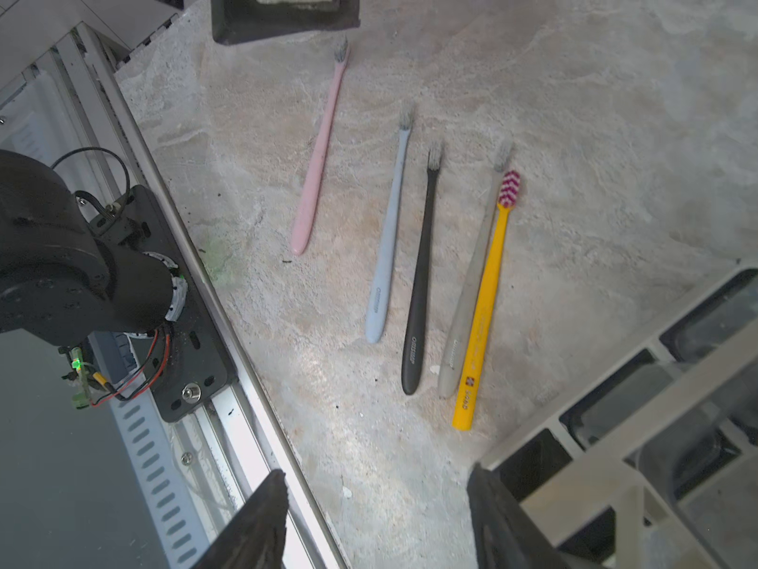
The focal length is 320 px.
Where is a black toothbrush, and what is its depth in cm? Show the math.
Pixel: (413, 350)
Opposite edges: (408, 394), (438, 140)
Apparent size = sqrt((438 - 408)^2 + (394 - 140)^2) = 256 px
Real size ≈ 18.8 cm
Distance = focal length * real size / apparent size = 320 * 18.8 / 256 = 23.5 cm
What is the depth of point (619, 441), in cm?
14.0
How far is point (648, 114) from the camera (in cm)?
23.9
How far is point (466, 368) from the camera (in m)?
0.230
